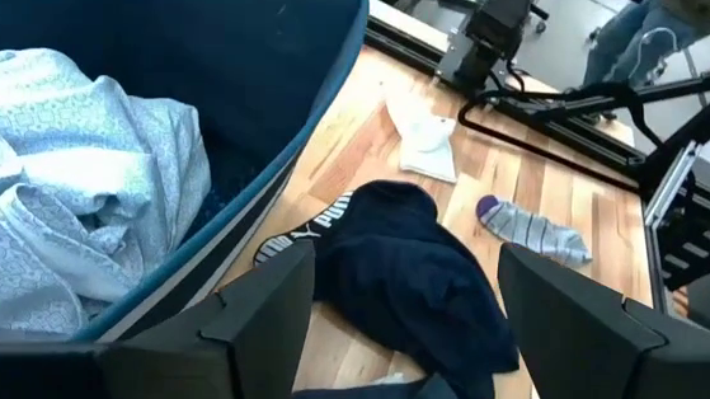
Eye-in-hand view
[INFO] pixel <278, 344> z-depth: 8 cm
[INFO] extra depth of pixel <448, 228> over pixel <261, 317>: 49 cm
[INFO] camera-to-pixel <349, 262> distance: 43 cm
